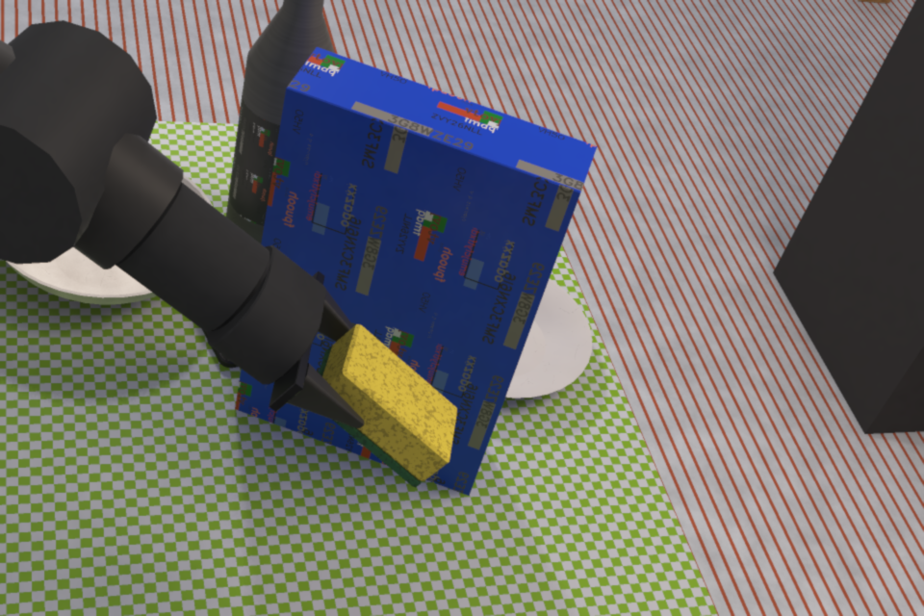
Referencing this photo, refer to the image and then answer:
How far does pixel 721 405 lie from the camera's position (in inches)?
87.04

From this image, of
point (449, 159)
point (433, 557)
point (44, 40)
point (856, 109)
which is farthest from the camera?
point (856, 109)

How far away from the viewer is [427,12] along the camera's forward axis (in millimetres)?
2909

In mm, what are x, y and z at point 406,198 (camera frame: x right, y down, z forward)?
(-36, -72, 859)

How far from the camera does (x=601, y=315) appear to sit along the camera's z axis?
2.308 meters

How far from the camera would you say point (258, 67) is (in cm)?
104.7

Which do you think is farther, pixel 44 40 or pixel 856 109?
pixel 856 109

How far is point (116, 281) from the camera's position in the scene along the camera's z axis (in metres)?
1.104

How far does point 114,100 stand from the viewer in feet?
2.312

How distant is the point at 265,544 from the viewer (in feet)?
3.128

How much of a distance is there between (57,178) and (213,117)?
1.846 metres

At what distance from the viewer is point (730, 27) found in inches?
125.04

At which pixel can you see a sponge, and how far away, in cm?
(391, 406), 78.2 cm

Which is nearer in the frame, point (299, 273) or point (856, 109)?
point (299, 273)

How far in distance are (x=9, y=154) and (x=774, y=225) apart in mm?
2145

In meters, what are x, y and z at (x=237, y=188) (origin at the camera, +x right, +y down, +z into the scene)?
(-0.195, -0.104, 1.132)

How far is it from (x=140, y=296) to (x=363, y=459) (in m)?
0.222

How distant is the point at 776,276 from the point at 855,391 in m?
0.319
